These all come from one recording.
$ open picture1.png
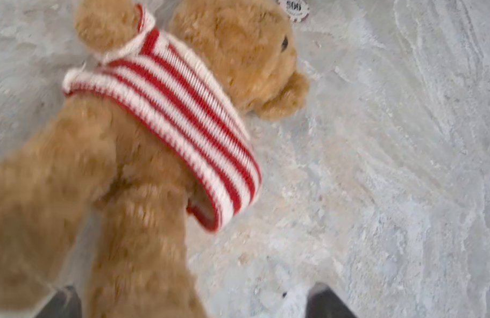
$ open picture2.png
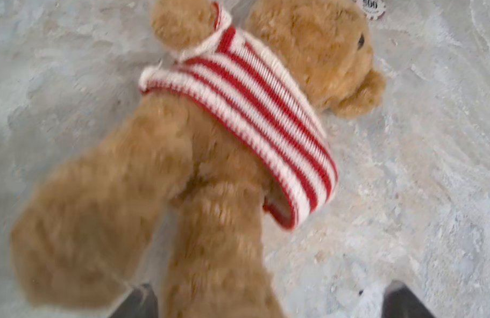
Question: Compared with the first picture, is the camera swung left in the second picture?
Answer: yes

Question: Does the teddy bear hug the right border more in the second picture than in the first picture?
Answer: yes

